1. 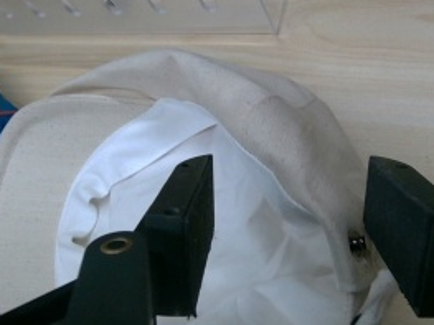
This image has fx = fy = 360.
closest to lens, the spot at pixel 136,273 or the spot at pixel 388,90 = the spot at pixel 136,273
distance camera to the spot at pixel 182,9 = 9.3 inches
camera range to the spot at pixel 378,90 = 7.7 inches
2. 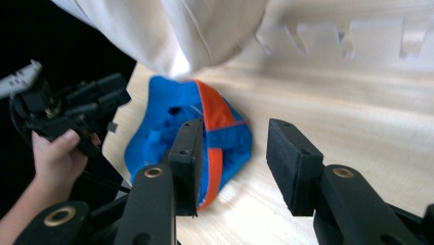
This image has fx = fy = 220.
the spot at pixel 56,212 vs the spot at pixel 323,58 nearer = the spot at pixel 56,212
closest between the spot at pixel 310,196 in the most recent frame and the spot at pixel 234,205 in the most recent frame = the spot at pixel 310,196 in the most recent frame
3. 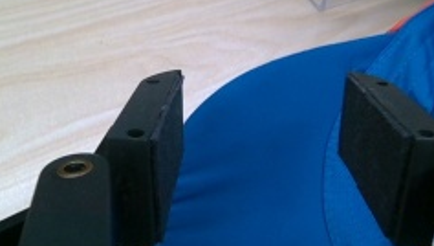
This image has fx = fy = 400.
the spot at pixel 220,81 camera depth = 8.1 inches
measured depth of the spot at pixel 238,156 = 6.1 inches
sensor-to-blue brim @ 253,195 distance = 6.1 inches
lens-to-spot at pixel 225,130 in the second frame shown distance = 9.1 inches
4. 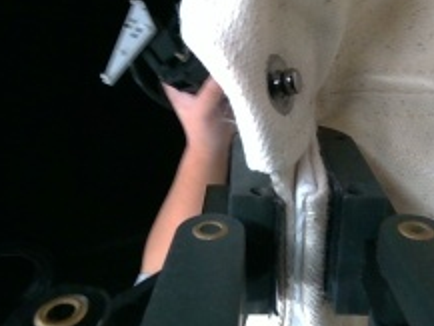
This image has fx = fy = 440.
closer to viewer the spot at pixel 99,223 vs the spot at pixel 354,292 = the spot at pixel 354,292
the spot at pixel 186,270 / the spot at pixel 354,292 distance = 1.4 inches
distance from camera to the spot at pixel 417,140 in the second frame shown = 6.2 inches
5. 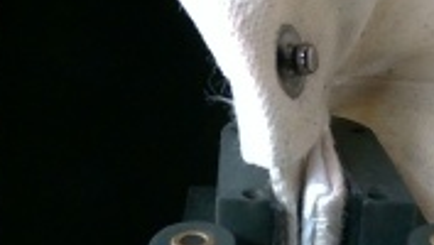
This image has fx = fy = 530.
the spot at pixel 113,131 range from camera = 46.3 inches
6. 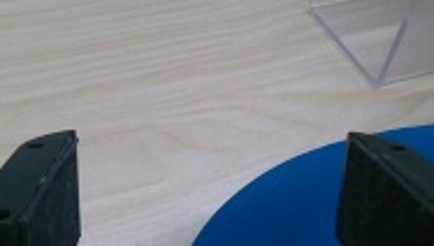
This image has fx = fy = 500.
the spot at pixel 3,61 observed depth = 9.0 inches
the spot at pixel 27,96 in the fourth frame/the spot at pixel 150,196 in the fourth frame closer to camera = the spot at pixel 27,96 in the fourth frame
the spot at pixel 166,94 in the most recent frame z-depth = 8.8 inches
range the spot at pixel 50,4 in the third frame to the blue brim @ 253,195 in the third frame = 6.5 inches
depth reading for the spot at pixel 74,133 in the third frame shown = 7.4 inches
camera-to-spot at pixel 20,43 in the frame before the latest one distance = 43.6 inches
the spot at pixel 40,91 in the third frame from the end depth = 46.8 inches
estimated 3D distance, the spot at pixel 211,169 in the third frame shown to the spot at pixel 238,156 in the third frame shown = 0.5 inches
